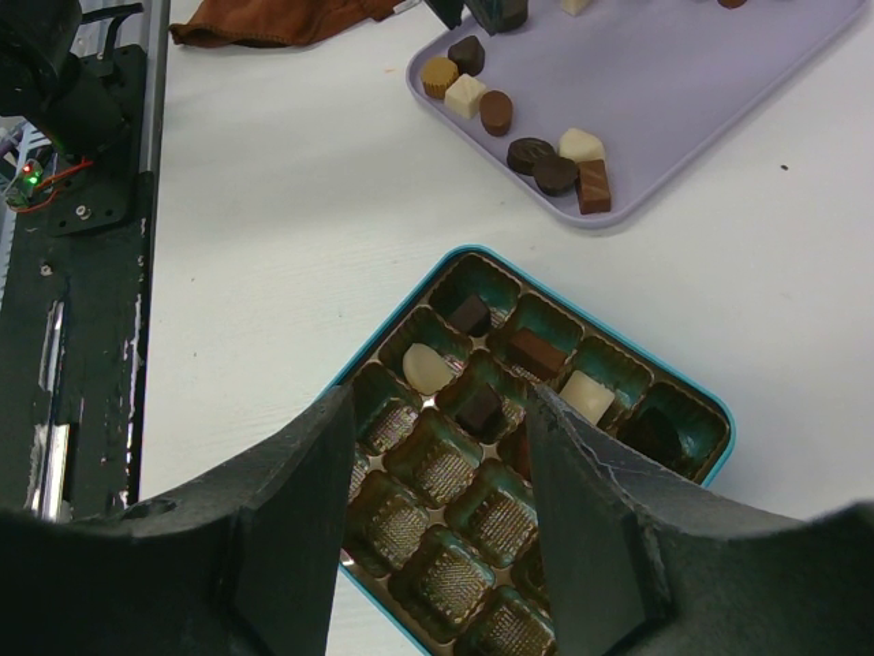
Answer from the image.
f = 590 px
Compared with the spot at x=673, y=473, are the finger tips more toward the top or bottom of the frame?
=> top
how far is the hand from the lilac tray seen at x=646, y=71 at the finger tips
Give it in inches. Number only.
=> 15.5
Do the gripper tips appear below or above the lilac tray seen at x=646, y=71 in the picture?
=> below
